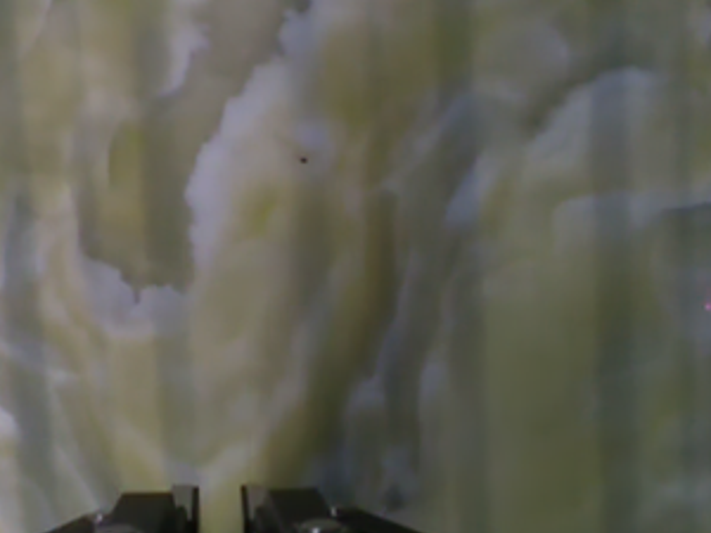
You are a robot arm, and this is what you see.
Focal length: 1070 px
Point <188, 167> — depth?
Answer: 28.1cm
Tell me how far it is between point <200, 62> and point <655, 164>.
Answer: 12.4cm
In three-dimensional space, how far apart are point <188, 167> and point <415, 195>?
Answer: 6.1cm
